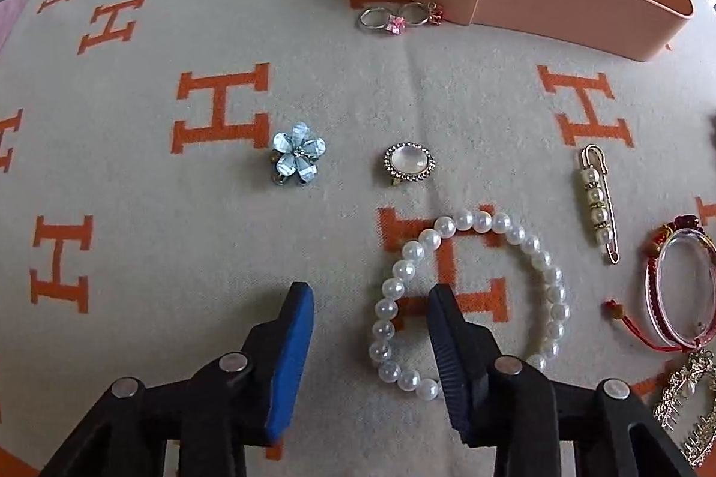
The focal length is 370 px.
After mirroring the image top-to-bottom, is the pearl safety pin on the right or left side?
right
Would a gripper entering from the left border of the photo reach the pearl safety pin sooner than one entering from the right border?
no
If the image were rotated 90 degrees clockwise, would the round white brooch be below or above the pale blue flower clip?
below
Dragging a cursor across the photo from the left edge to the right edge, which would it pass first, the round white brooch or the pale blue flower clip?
the pale blue flower clip
